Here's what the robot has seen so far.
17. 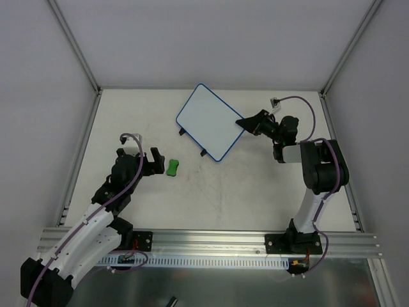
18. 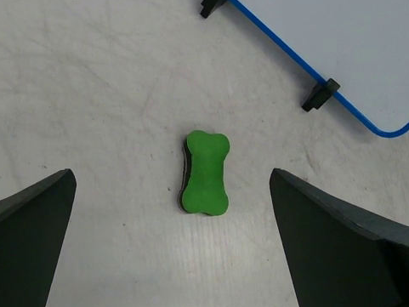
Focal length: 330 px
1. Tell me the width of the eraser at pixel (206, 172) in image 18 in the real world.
Roughly 3.5 cm.
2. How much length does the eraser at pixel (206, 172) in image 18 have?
Roughly 7.0 cm.
